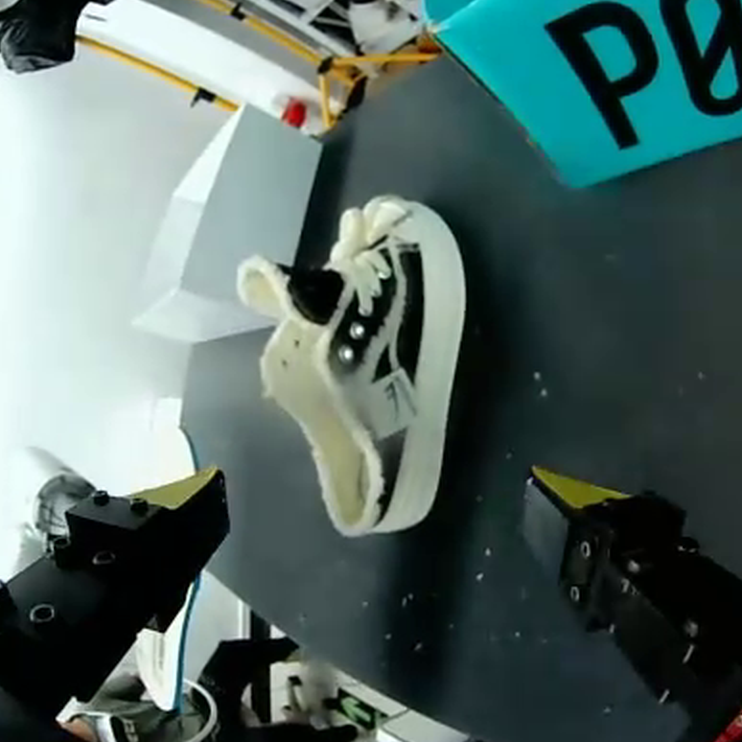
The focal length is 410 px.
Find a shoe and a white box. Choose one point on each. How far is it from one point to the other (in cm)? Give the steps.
Shoe: pixel (361, 351), depth ≈ 24.7 cm
White box: pixel (236, 206), depth ≈ 46.9 cm
Difference across the image ≈ 24.0 cm
Depth difference = 46.9 − 24.7 = 22.2 cm
Straight-line distance = √(difference across the image² + depth difference²) = √(24.0² + 22.2²) = 32.7 cm
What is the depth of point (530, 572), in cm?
20.0
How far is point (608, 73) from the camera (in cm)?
14.8
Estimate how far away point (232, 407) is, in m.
0.554
